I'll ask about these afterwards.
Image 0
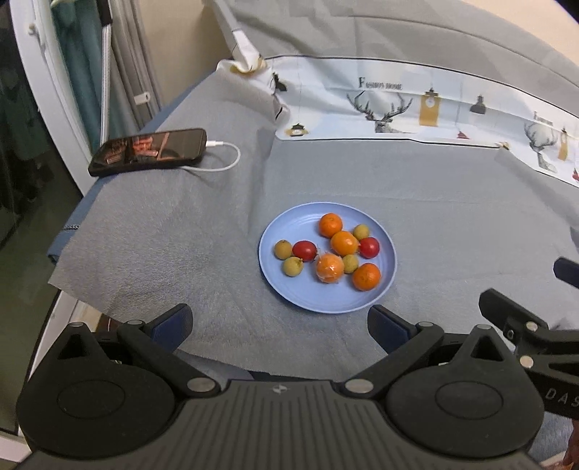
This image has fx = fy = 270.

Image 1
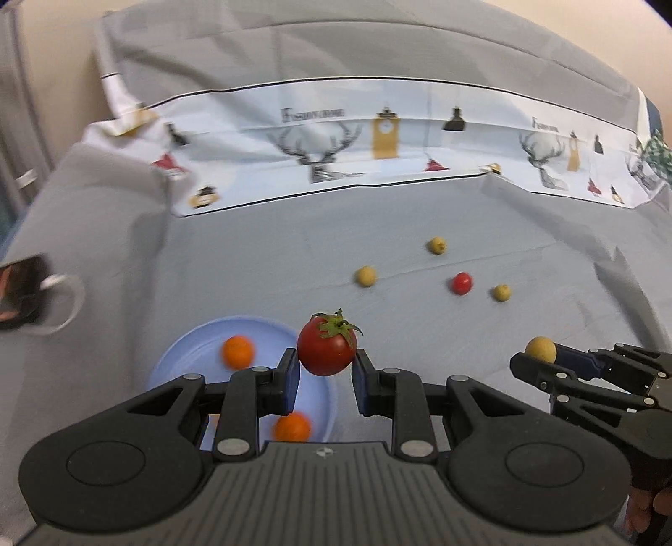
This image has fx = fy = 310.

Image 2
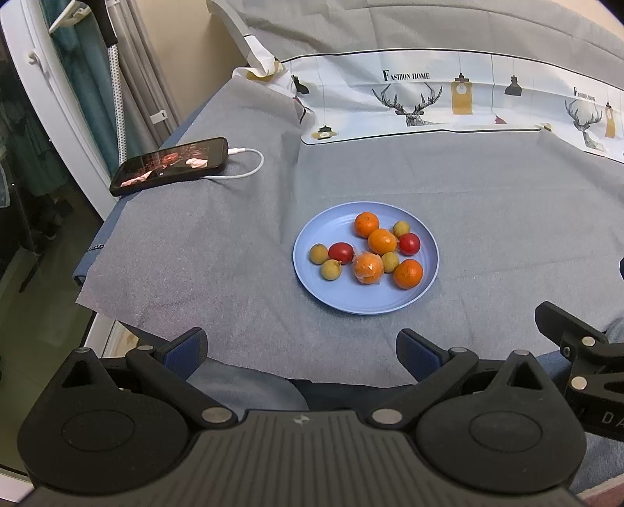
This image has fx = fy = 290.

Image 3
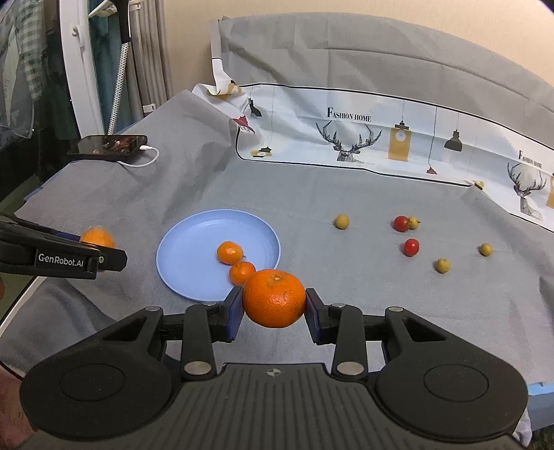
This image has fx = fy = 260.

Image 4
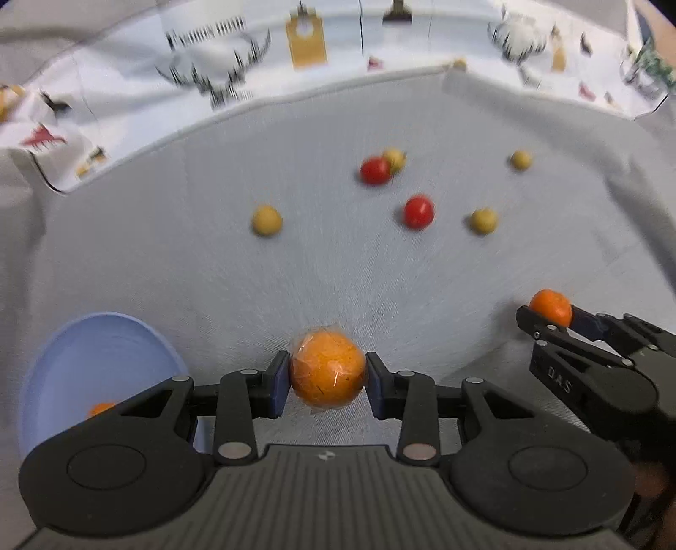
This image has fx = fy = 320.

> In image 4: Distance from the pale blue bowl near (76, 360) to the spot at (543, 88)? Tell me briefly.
Just about 89.7 cm.
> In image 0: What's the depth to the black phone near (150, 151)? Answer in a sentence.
The depth is 30.4 cm.
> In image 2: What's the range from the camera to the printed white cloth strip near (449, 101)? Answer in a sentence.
It's 62.4 cm away.
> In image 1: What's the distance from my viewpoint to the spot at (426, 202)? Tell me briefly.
55.7 cm or so.
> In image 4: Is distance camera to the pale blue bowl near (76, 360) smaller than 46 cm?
yes
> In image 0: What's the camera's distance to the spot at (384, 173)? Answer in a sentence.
It's roughly 53.3 cm from the lens.
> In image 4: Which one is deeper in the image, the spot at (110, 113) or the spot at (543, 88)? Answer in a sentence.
The spot at (543, 88) sits farther back.
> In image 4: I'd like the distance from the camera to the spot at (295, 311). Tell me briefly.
Close to 24.5 cm.
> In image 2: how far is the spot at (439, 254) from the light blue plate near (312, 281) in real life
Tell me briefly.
approx 19.2 cm
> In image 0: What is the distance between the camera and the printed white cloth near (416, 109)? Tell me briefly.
63.3 cm from the camera.
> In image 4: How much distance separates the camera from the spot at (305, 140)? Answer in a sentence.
Its depth is about 34.8 cm.
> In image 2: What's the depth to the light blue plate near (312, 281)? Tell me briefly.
38.1 cm, roughly.
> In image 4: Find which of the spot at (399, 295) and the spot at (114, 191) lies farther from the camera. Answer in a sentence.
I think the spot at (114, 191).
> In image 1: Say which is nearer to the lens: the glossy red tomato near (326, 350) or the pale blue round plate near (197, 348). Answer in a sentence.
The glossy red tomato sits closer.
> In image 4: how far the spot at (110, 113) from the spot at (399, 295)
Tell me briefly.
roughly 52.2 cm
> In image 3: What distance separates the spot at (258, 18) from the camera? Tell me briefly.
59.4 cm, roughly.
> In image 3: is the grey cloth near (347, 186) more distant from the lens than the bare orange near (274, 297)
yes
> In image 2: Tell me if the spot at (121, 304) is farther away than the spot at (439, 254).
no
